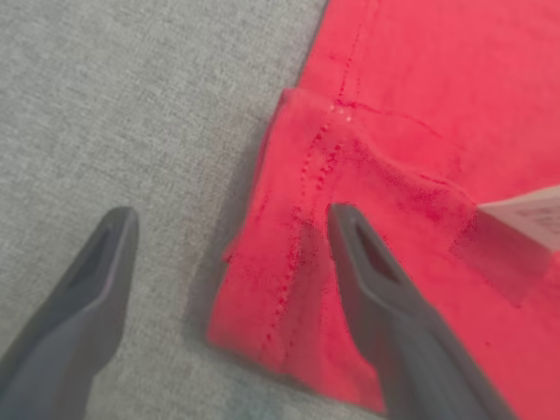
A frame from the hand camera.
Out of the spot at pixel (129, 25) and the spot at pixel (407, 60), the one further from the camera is the spot at pixel (407, 60).
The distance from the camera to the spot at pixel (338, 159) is 13.0 cm.
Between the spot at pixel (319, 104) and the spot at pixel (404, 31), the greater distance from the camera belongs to the spot at pixel (404, 31).
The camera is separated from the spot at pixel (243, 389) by 11.8 cm.
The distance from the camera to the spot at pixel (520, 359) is 13.7 cm.
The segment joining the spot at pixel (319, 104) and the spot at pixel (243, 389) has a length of 7.4 cm.
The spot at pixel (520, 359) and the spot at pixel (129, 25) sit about 13.8 cm from each other.
